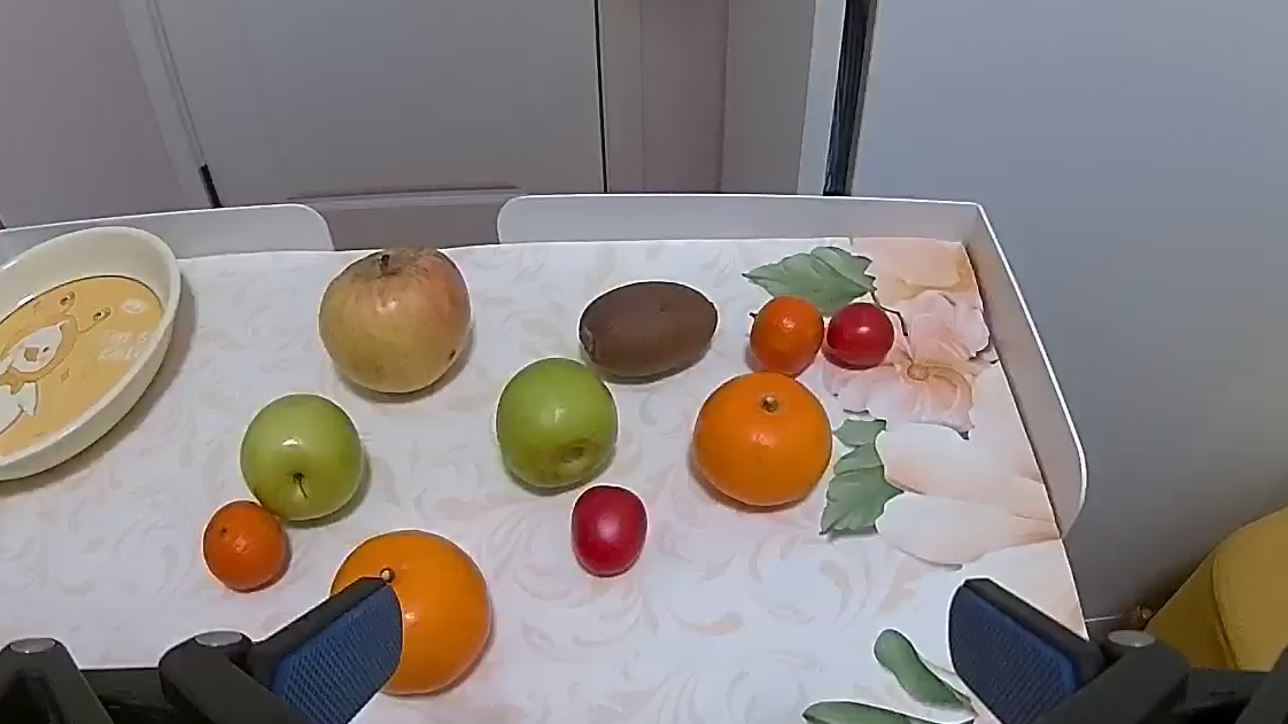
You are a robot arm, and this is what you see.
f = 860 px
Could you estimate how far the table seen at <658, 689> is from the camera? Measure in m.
approximately 0.308 m
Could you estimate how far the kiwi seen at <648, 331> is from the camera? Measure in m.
approximately 0.400 m
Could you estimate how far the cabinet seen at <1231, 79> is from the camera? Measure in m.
approximately 0.468 m
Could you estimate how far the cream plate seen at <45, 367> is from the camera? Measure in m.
approximately 0.416 m
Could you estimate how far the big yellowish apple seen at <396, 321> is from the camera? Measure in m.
approximately 0.372 m
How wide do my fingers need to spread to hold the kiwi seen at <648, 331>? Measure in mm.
approximately 65 mm
